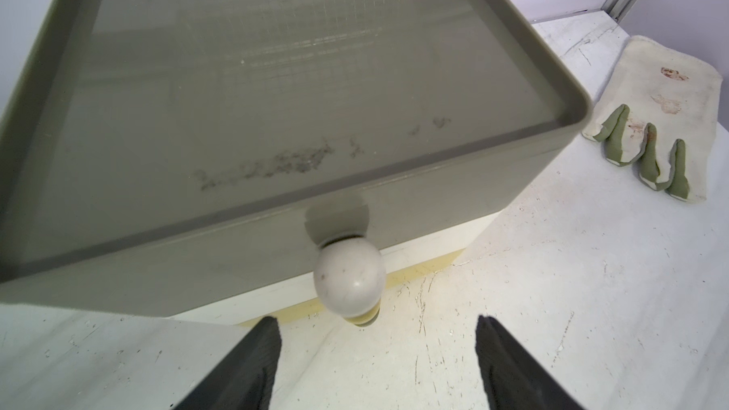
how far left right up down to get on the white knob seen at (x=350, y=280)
1.1 centimetres left and 1.0 centimetres up
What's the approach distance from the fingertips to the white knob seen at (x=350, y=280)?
1.2 centimetres
